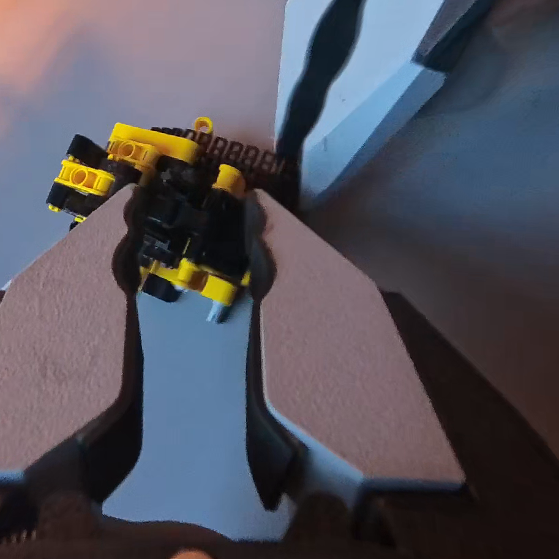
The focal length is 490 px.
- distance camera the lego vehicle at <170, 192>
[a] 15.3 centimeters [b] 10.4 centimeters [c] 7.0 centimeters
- [a] 15.3 centimeters
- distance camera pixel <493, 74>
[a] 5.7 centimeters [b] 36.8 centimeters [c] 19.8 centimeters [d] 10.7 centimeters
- [c] 19.8 centimeters
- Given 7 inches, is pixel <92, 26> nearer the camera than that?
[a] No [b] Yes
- [a] No
